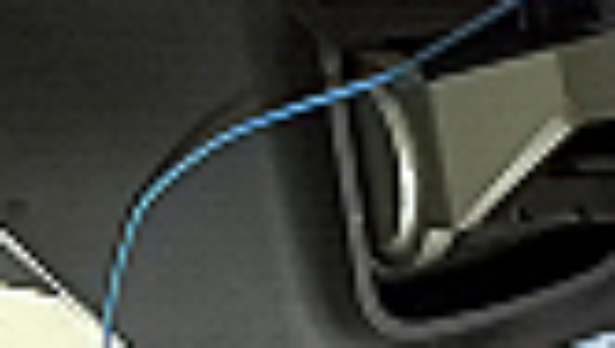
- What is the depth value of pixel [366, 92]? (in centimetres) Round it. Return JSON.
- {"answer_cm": 37}
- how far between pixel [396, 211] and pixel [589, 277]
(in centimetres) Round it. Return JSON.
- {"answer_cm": 18}
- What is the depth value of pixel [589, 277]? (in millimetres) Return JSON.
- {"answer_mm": 456}
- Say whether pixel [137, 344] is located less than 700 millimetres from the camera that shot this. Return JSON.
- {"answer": true}
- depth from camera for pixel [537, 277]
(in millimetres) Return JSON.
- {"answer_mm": 463}
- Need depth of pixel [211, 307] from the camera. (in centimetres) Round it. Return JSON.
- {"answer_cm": 39}
